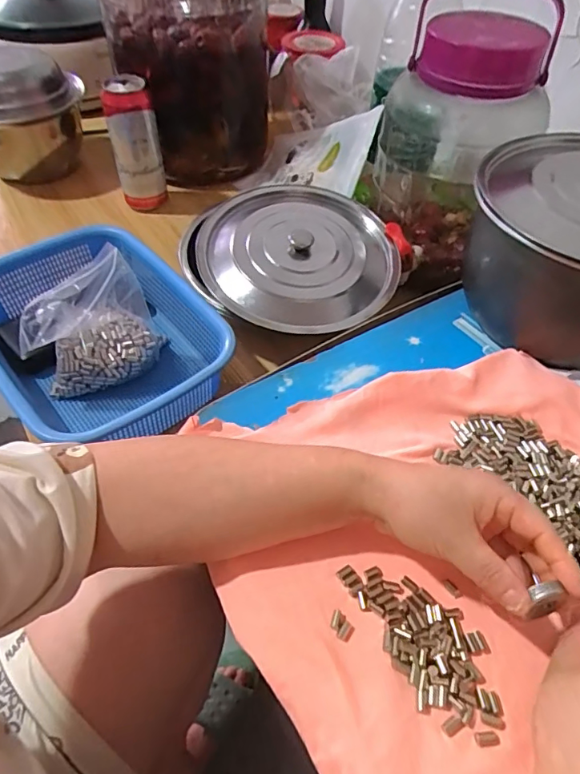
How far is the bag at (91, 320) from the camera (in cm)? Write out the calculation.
Edges: (21, 357), (133, 270)
Real size: about 13.9 cm
Size in pixels = sqrt((133 - 21)^2 + (357 - 270)^2) = 142 px
Focal length: about 500 px
Depth = focal length * real size / size in pixels = 500 * 13.9 / 142 = 48.9 cm
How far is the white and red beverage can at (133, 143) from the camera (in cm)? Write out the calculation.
Edges: (120, 75), (151, 211)
Real size: about 19.5 cm
Size in pixels = sqrt((151 - 120)^2 + (211 - 75)^2) = 139 px
Depth = focal length * real size / size in pixels = 500 * 19.5 / 139 = 70.1 cm
